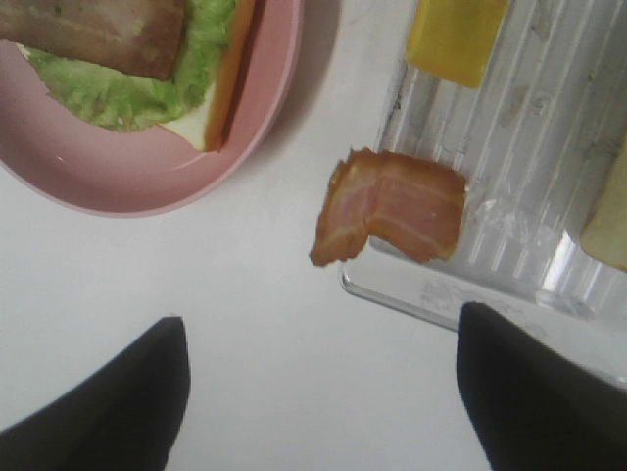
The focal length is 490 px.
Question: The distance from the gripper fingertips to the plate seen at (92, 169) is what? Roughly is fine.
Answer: 21 cm.

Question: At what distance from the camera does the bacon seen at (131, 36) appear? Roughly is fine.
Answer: Roughly 24 cm.

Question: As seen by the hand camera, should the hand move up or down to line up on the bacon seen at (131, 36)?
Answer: Nudge it up.

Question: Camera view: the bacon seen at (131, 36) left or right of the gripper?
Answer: left

